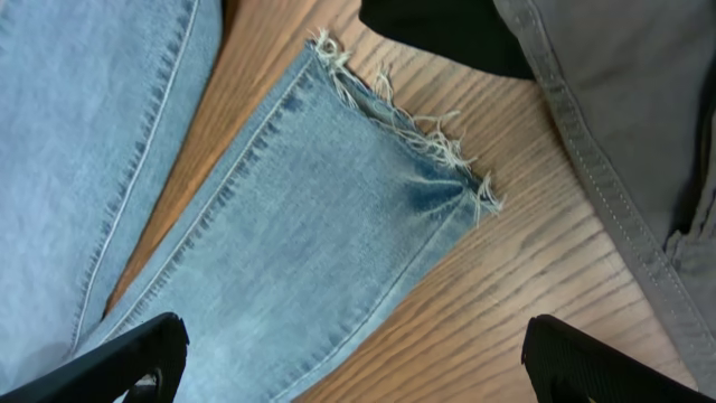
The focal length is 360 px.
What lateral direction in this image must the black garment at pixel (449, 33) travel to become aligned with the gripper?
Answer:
Left.
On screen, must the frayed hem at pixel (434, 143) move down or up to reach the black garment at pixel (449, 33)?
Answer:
Up.
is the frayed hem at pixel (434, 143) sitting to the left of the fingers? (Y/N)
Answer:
N.
